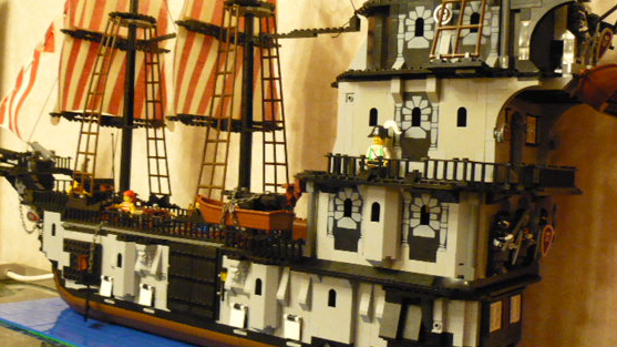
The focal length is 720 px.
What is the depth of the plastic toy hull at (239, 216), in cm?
71.1
